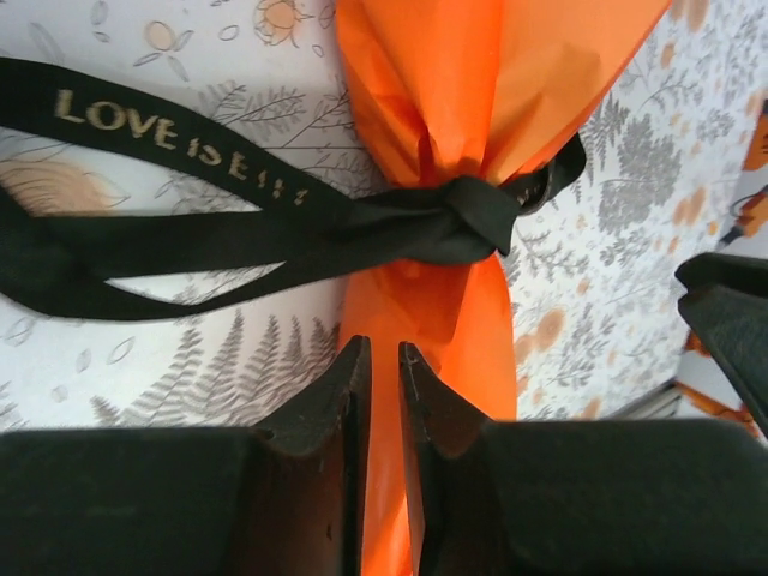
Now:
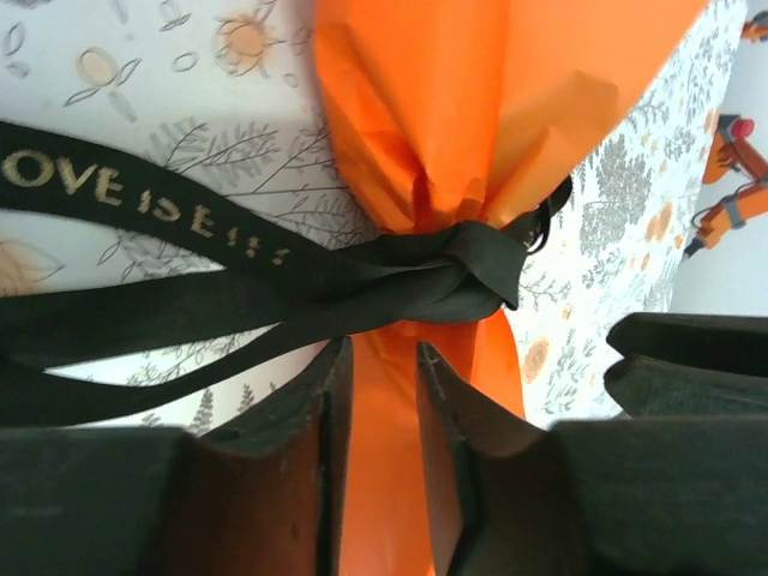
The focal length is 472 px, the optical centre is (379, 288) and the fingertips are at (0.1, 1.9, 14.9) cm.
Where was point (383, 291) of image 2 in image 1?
[387, 233]
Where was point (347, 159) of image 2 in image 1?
[363, 120]
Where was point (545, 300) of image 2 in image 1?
[560, 272]
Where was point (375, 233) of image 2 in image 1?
[386, 188]
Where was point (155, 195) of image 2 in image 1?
[201, 142]
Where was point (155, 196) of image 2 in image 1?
[201, 143]
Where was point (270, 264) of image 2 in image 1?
[292, 204]
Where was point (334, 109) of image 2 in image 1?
[352, 76]
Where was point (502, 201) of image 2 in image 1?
[499, 160]
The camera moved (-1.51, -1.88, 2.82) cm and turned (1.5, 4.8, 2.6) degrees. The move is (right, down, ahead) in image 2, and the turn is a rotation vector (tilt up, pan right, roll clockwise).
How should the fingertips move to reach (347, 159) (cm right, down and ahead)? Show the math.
Same point in image 1: (363, 120)
Lens distortion: small
With the camera's turn undone = (363, 120) rotated by (-1.5, -4.8, -2.6) degrees = (316, 134)
Disparity in x = 316 − 347 = -31 px
Pixels from centre = 316 − 379 = -63 px
Depth = (focal length × move right − pixels from centre × move ahead) ÷ disparity = (472 × (-1.51) − (-63) × 2.82) ÷ (-31) = (-712.72 − (-177.66)) ÷ (-31) = -535.06 ÷ (-31) = 17.3 cm
Right of the camera = (x − centre x) × depth ÷ focal length = (347 − 379) × 17.3 ÷ 472 = -1.2 cm
Down from the camera = (y − centre y) × depth ÷ focal length = (159 − 288) × 17.3 ÷ 472 = -4.7 cm
Offset = (right, down, depth) − fingertips = (-1.2, -4.7, 17.3) − (0.1, 1.9, 14.9) = (-1.3, -6.6, 2.4) cm
Is that point where the fingertips would close? no
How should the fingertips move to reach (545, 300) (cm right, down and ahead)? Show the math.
Same point in image 1: (560, 272)
Lens distortion: small
With the camera's turn undone = (560, 272) rotated by (-1.5, -4.8, -2.6) degrees = (515, 278)
Disparity in x = 515 − 545 = -30 px
Pixels from centre = 515 − 379 = 136 px
Depth = (focal length × move right − pixels from centre × move ahead) ÷ disparity = (472 × (-1.51) − 136 × 2.82) ÷ (-30) = (-712.72 − 383.52) ÷ (-30) = -1096.24 ÷ (-30) = 36.5 cm
Right of the camera = (x − centre x) × depth ÷ focal length = (545 − 379) × 36.5 ÷ 472 = 12.8 cm
Down from the camera = (y − centre y) × depth ÷ focal length = (300 − 288) × 36.5 ÷ 472 = 0.9 cm
Offset = (right, down, depth) − fingertips = (12.8, 0.9, 36.5) − (0.1, 1.9, 14.9) = (12.7, -1.0, 21.6) cm
Is that point where the fingertips would close? no
